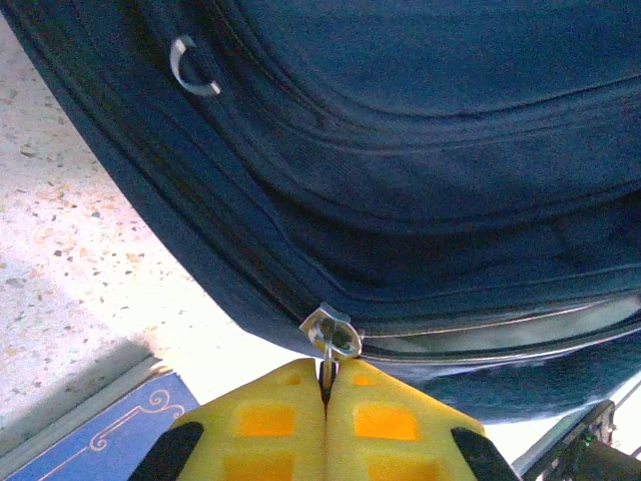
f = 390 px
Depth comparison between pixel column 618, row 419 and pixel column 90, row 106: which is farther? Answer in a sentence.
That would be pixel column 618, row 419.
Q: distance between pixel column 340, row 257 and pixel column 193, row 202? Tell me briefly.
Somewhere around 50 millimetres.
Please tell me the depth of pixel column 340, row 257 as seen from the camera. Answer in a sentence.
That's 130 millimetres.
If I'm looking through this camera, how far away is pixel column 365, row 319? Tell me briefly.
Somewhere near 104 millimetres.
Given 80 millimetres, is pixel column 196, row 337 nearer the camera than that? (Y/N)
N
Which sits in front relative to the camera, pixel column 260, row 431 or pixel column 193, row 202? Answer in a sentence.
Pixel column 260, row 431 is in front.
